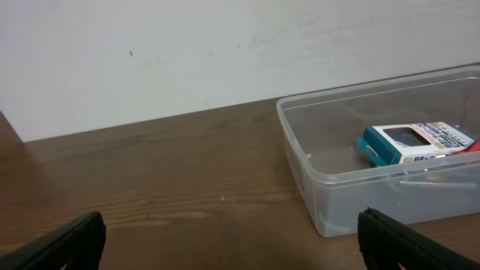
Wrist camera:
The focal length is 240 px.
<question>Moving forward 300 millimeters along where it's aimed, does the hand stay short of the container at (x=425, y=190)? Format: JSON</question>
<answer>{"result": false}</answer>
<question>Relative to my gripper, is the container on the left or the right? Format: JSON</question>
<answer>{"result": "right"}</answer>
